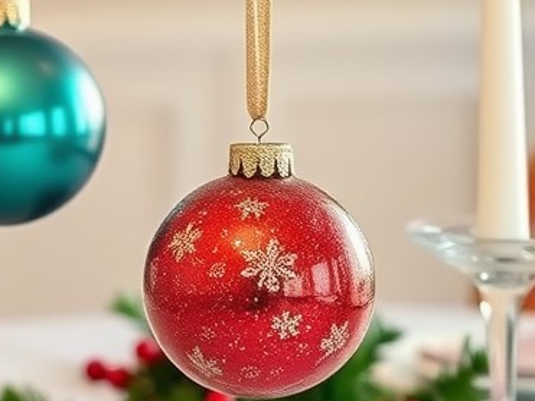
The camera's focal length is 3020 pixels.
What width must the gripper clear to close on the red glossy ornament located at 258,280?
7.2 centimetres

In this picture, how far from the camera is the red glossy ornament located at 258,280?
94.2 centimetres

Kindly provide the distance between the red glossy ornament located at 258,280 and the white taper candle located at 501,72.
18.4 centimetres

